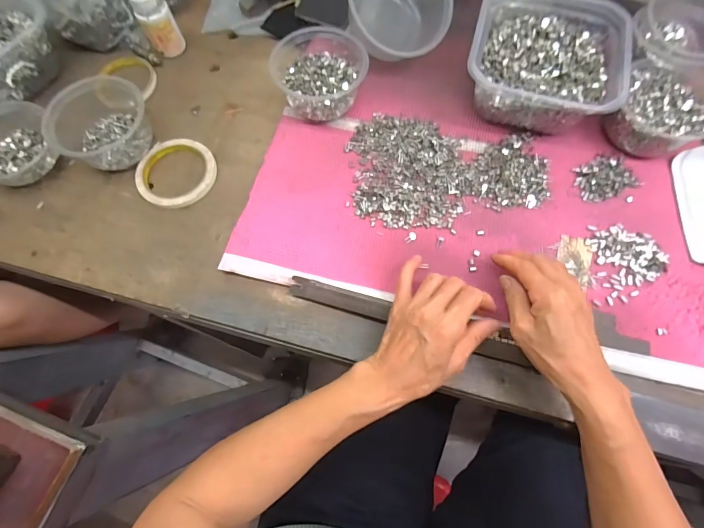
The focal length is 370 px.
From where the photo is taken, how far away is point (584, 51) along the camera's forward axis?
451mm

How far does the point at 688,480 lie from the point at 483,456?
66.0 centimetres

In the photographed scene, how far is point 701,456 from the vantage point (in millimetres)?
347

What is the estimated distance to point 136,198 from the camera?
1.519 ft

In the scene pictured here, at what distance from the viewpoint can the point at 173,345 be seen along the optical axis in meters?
1.022

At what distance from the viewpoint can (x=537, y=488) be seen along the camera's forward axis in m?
0.461

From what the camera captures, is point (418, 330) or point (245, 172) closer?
point (418, 330)

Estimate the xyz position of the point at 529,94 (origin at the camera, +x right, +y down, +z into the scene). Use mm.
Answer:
(204, -195, 426)

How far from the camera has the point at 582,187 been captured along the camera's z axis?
17.34 inches

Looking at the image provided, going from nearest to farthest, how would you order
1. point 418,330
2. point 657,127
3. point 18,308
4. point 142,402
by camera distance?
point 418,330 < point 657,127 < point 18,308 < point 142,402

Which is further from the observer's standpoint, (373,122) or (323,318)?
(373,122)

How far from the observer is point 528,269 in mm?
341

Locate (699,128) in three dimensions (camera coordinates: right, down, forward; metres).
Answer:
(0.376, -0.146, 0.401)

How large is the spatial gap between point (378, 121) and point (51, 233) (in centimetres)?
42.3

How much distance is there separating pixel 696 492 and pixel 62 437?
46.70 inches

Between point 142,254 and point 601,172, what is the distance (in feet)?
1.811

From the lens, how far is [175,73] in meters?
0.536

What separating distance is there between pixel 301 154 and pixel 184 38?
282mm

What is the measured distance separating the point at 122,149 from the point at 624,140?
613mm

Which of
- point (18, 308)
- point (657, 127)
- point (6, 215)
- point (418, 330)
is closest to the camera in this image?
point (418, 330)

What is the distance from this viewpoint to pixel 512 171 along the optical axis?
1.456 feet

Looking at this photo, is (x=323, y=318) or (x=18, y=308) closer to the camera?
(x=323, y=318)

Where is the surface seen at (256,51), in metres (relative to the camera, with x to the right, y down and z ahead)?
(-0.143, -0.317, 0.554)
